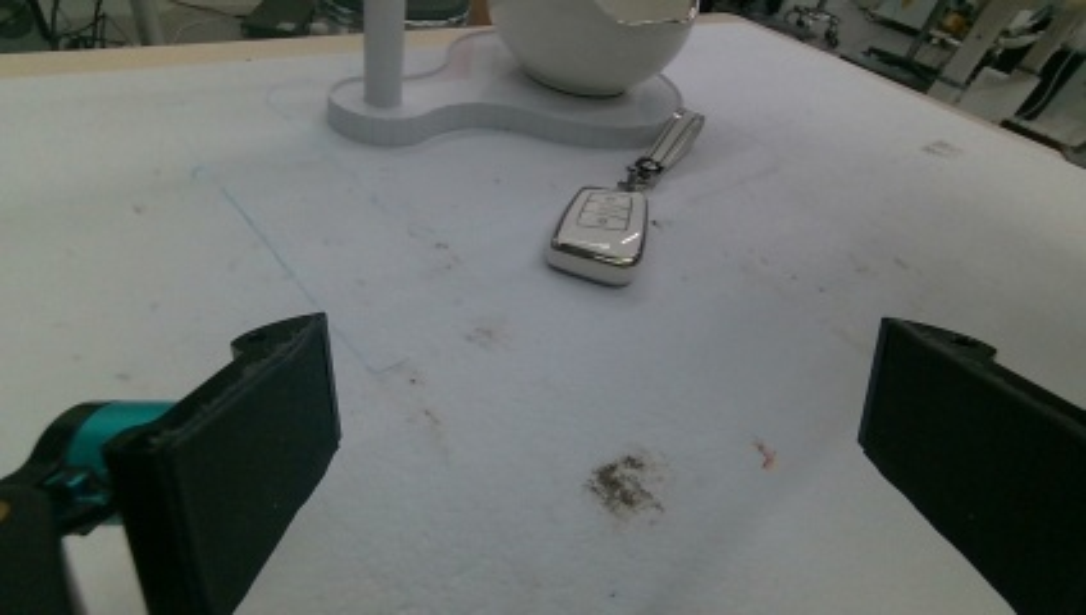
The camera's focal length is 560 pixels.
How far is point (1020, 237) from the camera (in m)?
0.369
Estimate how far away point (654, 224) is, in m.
0.287
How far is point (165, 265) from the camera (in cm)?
20.0
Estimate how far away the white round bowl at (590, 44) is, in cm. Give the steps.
True span ~ 10.6 cm
Opposite edges: (508, 48), (680, 48)
Span in pixels = 680 - 508 = 172 px
Depth = focal length * true span / span in pixels = 560 * 10.6 / 172 = 34.5 cm
